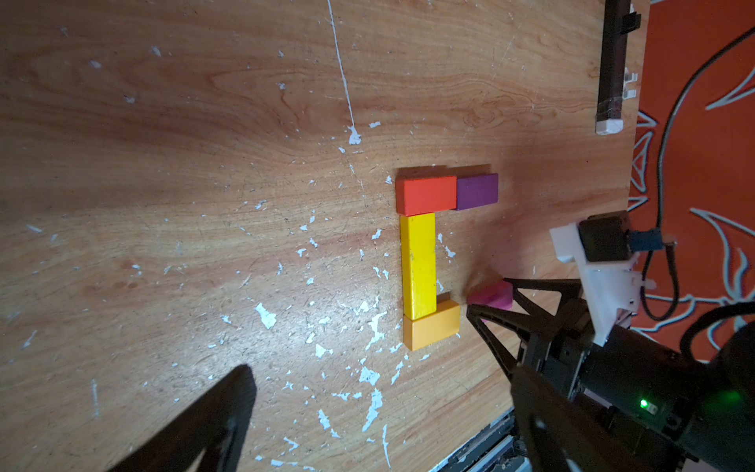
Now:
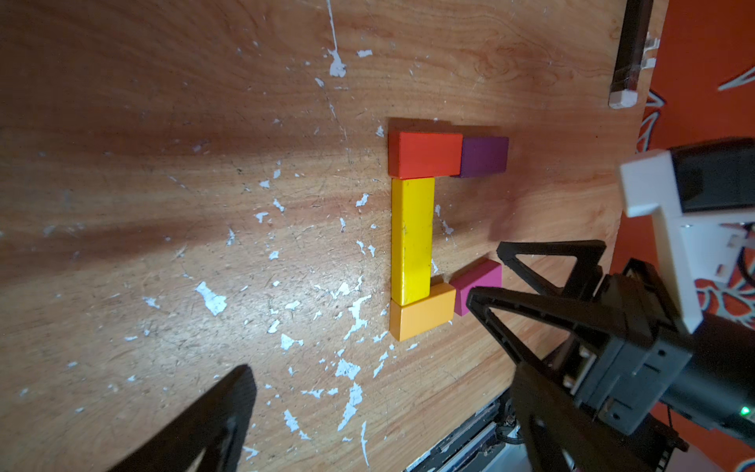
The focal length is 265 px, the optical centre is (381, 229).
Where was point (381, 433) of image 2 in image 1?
[400, 437]
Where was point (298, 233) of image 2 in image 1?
[328, 263]
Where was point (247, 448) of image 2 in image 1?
[289, 441]
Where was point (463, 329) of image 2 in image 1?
[471, 342]
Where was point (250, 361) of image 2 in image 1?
[292, 366]
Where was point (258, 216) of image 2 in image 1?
[299, 252]
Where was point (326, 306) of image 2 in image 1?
[350, 321]
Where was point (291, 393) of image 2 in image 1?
[323, 394]
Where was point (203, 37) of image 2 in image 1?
[264, 132]
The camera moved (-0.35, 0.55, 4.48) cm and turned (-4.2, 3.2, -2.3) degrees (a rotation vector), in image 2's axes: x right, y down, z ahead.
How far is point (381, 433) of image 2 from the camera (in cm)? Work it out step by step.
Match in image 1: (400, 437)
Lens distortion: small, but non-square pixels can throw off triangulation
Estimated depth ≈ 24.3 cm
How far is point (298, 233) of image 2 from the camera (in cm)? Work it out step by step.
Match in image 1: (328, 263)
Lens distortion: small
Corrected for the turn = (328, 263) rotated by (4.2, -3.2, 2.3) degrees = (312, 241)
Parallax in x = 312 − 298 = 14 px
Pixels from centre = 312 − 381 = -69 px
Depth = (focal length × move right − pixels from centre × move ahead) ÷ parallax = (265 × (-0.35) − (-69) × 4.48) ÷ 14 = (-92.75 − (-309.12)) ÷ 14 = 216.37 ÷ 14 = 15.5 cm
